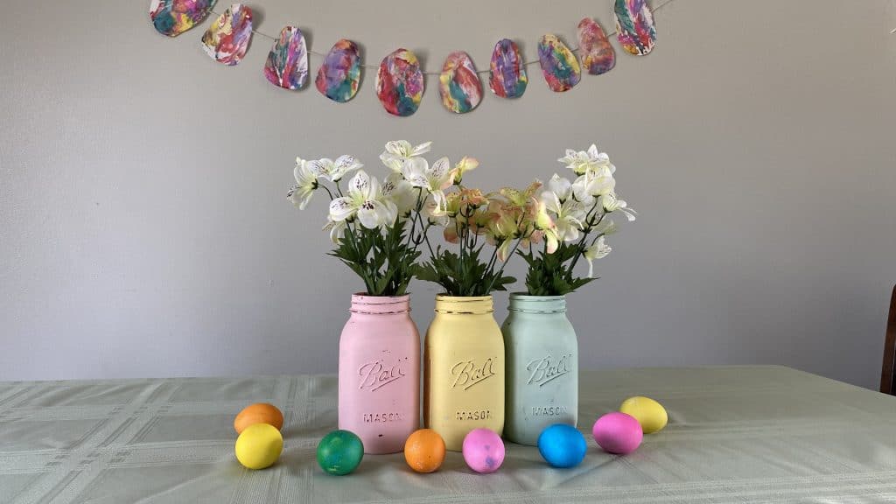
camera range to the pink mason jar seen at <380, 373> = 38.1 in
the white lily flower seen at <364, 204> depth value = 37.5 in
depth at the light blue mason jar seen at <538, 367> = 39.3 in
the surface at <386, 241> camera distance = 39.2 in
